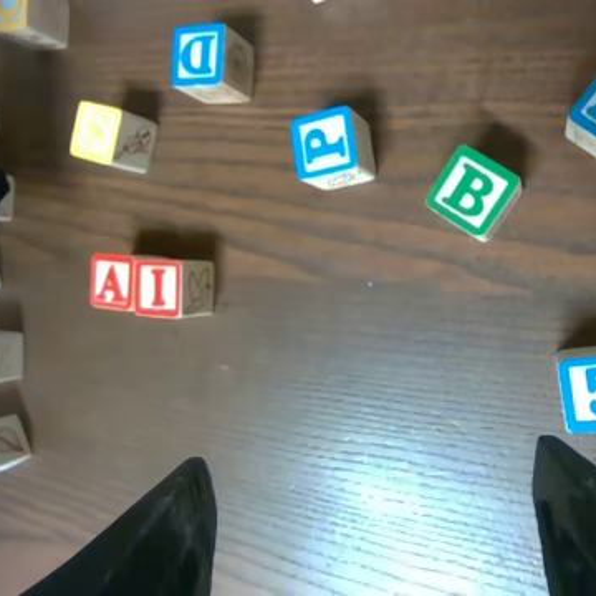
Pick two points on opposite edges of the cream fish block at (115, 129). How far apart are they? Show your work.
True size ~ 3.0 cm
Edge pixels: (107, 164), (121, 109)
Size in the image = sqrt((121 - 107)**2 + (164 - 109)**2) = 57 px
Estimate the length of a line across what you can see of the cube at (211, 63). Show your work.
True size ~ 4.2 cm
Edge pixels: (171, 63), (254, 63)
Size in the image = 254 - 171 = 83 px
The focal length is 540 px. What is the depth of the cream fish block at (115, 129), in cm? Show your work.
Depth = focal length * true size / size in the image = 540 * 3.0 / 57 = 28.4 cm
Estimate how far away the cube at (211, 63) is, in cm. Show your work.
Depth = focal length * true size / size in the image = 540 * 4.2 / 83 = 27.3 cm
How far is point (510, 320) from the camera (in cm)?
25.1
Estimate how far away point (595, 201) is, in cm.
23.8
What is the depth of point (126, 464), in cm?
32.7
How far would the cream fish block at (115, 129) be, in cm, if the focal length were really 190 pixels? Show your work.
Depth = focal length * true size / size in the image = 190 * 3.0 / 57 = 10.0 cm
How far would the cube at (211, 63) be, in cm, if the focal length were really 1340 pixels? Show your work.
Depth = focal length * true size / size in the image = 1340 * 4.2 / 83 = 67.8 cm
